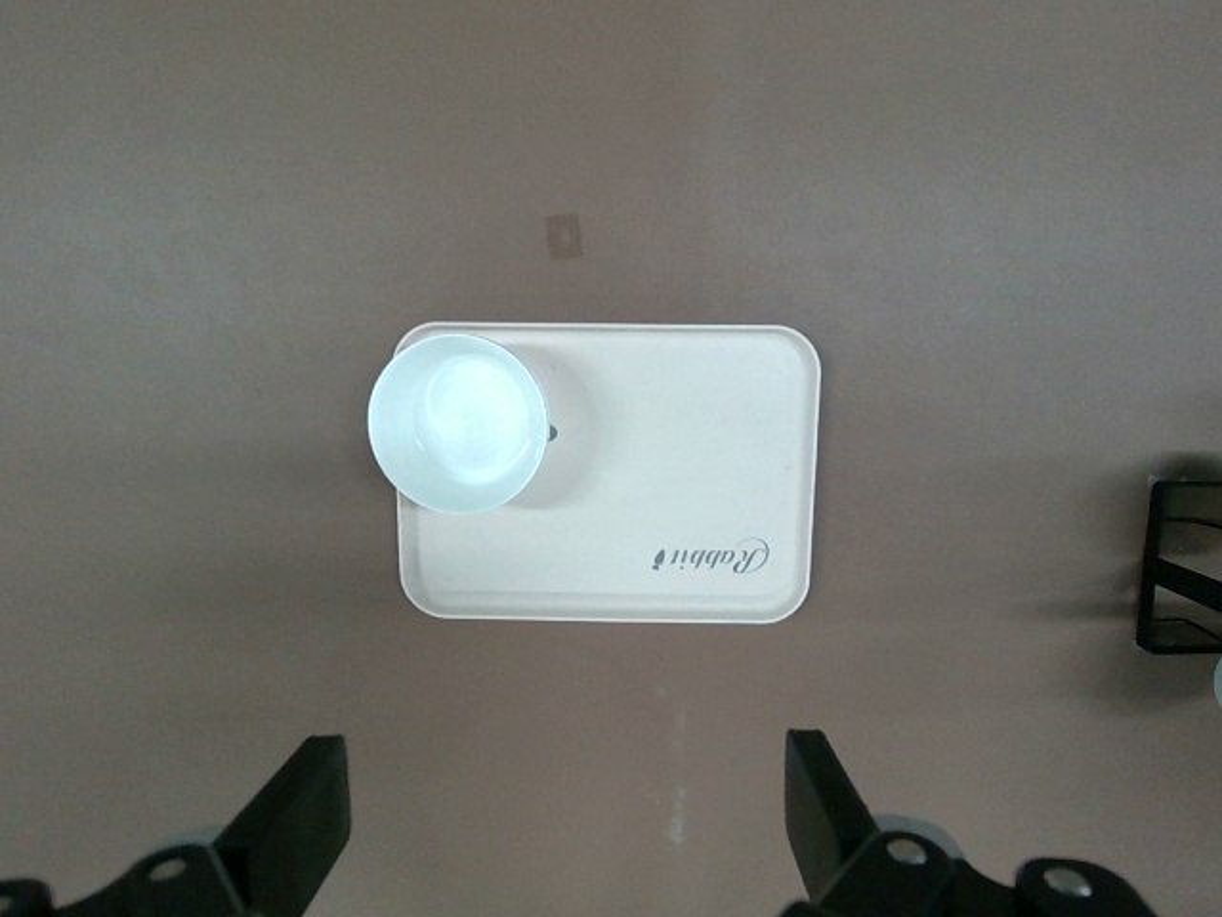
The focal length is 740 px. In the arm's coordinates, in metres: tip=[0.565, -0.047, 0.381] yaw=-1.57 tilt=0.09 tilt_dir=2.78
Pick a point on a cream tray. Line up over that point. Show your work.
Cream tray: at (707, 478)
Where the gripper would land: (620, 459)
Offset right in the image ≈ 0.063 m
Offset up in the image ≈ -0.015 m
Image right, in the arm's axes = (cos(yaw), sin(yaw)) = (cos(-1.57), sin(-1.57)) = (0.001, -1.000)
Image up, in the arm's axes = (-sin(yaw), cos(yaw)) = (1.000, 0.001)
Move = offset right × image right + offset up × image up = 0.063 × (0.001, -1.000) + (-0.015) × (1.000, 0.001) = (-0.015, -0.063) m
Goal = tip + move = (0.565, -0.047) + (-0.015, -0.063) = (0.550, -0.110) m
Distance to move = √((-0.015)² + (-0.063)²) = 0.065 m
Lined up before the move (within 0.02 m)? 0.065 ≥ 0.02, so no
